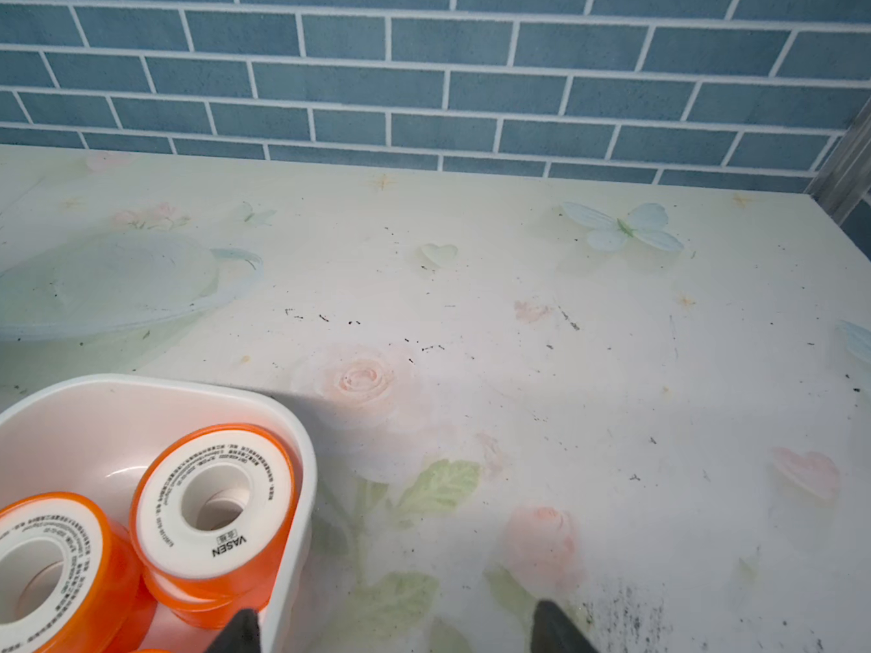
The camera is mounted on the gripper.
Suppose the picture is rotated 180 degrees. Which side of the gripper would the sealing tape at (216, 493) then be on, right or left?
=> right
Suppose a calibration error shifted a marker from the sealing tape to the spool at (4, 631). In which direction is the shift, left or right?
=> left
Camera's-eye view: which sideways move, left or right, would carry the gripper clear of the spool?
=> right
